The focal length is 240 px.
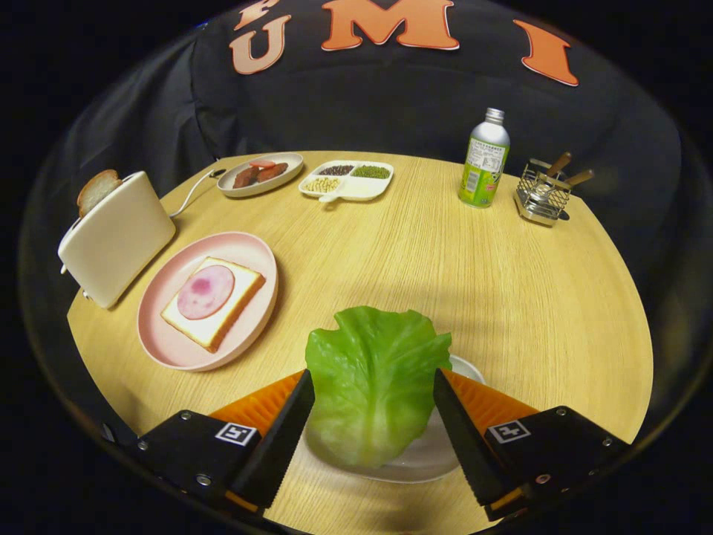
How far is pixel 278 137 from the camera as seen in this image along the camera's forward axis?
29.76 inches

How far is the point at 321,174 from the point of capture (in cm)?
45.0

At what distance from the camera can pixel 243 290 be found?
0.24 m

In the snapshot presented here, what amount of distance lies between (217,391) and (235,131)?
3.798ft

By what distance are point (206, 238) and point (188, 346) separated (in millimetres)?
172

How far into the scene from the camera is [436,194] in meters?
0.39

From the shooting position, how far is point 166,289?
0.25 meters

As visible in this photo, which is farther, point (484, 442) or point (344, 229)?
point (344, 229)

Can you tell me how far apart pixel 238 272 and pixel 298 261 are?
0.08 metres

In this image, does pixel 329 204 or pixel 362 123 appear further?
pixel 362 123

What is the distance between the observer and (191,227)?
0.39 m

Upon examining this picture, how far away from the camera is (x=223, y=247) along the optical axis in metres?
0.30

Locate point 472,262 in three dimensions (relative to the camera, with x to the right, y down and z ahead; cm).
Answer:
(14.2, -0.8, 27.5)

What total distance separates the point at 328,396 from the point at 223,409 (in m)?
0.07

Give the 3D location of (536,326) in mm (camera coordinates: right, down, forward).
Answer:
(192, 71, 202)

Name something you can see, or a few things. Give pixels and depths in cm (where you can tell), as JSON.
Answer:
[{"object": "divided dish", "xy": [347, 180], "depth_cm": 41.3}, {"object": "bottle", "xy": [485, 157], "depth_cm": 27.9}, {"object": "shallow white tray", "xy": [439, 457]}, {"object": "pink plate", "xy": [164, 345]}, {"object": "bread slice", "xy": [97, 189]}, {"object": "wire holder", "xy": [545, 195]}]

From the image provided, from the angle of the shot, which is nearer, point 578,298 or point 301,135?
point 578,298

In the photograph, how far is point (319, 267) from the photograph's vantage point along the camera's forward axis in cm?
28.7
